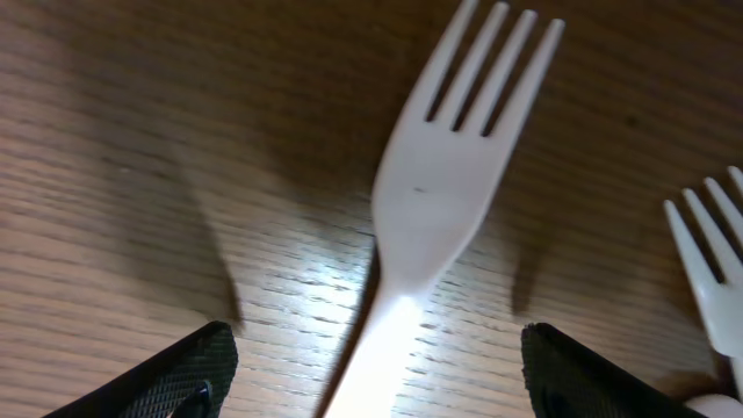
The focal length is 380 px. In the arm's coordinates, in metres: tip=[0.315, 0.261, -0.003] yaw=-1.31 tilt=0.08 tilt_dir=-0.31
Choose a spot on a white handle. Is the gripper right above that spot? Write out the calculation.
White handle: at (365, 394)
Where the gripper would land: (370, 329)
Gap right in the image ≈ 0.000 m
Gap up in the image ≈ -0.025 m
Image right, in the arm's axes = (cos(yaw), sin(yaw)) = (cos(-1.31), sin(-1.31)) = (0.258, -0.966)
Image up, in the arm's axes = (-sin(yaw), cos(yaw)) = (0.966, 0.258)
Move = gap right * image right + gap up * image up = 0.000 * (0.258, -0.966) + (-0.025) * (0.966, 0.258) = (-0.024, -0.006) m
New position = tip + move = (0.315, 0.261) + (-0.024, -0.006) = (0.291, 0.255) m
Distance to move = sqrt((-0.024)^2 + (-0.006)^2) = 0.025 m
Lined up (within 0.02 m)? 0.025 >= 0.02, so no
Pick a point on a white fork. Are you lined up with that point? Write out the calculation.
White fork: at (442, 167)
Where the gripper would land: (370, 329)
Gap right in the image ≈ 0.017 m
Gap up in the image ≈ 0.044 m
Image right, in the arm's axes = (cos(yaw), sin(yaw)) = (cos(-1.31), sin(-1.31)) = (0.258, -0.966)
Image up, in the arm's axes = (-sin(yaw), cos(yaw)) = (0.966, 0.258)
Move = gap right * image right + gap up * image up = 0.017 * (0.258, -0.966) + 0.044 * (0.966, 0.258) = (0.047, -0.005) m
New position = tip + move = (0.315, 0.261) + (0.047, -0.005) = (0.362, 0.256) m
Distance to move = sqrt(0.047^2 + (-0.005)^2) = 0.047 m
Lined up (within 0.02 m)? 0.047 >= 0.02, so no
